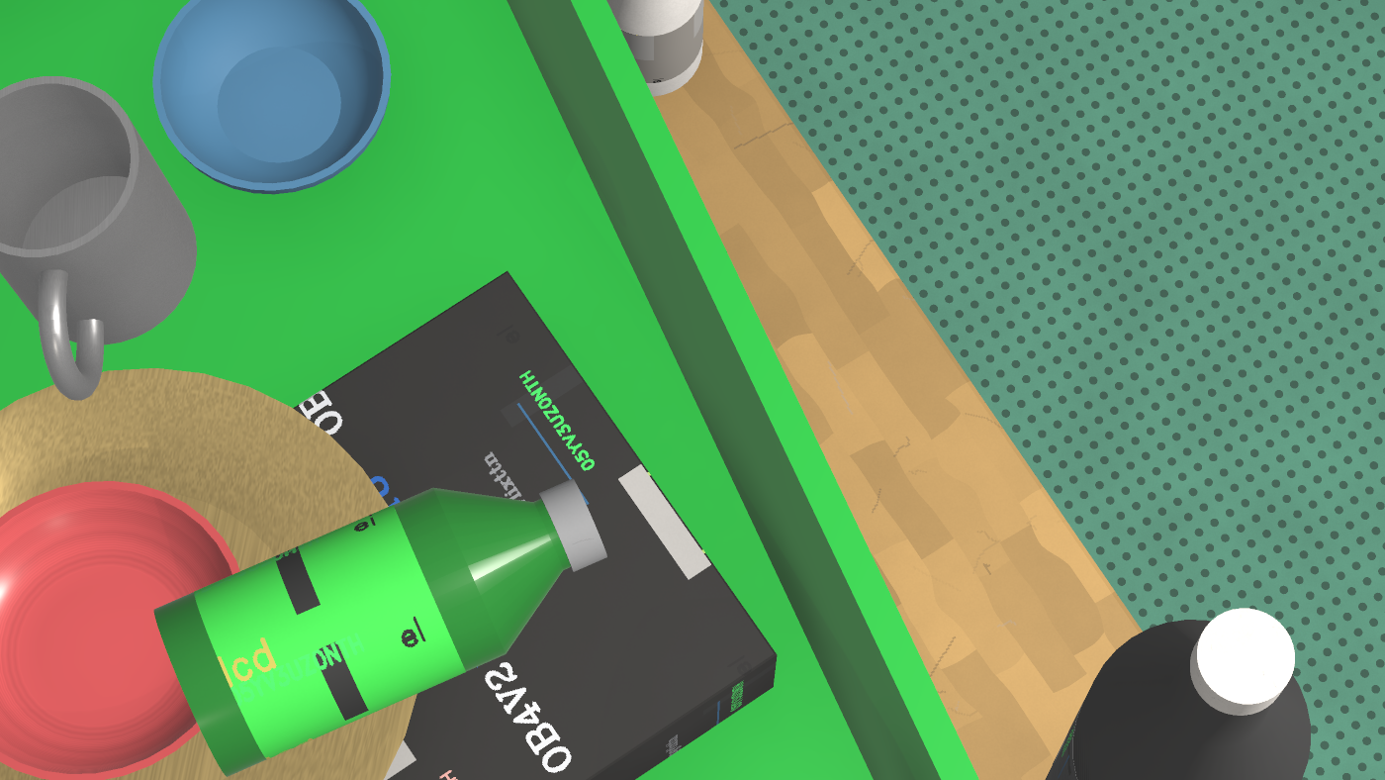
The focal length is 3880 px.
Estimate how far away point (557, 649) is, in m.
1.427
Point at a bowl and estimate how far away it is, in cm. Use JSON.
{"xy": [96, 627], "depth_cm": 140.4}
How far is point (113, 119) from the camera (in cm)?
138.9
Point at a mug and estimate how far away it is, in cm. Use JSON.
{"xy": [66, 198], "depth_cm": 145.5}
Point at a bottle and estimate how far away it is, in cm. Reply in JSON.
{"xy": [1193, 707], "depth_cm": 121.4}
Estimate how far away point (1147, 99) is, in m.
2.308
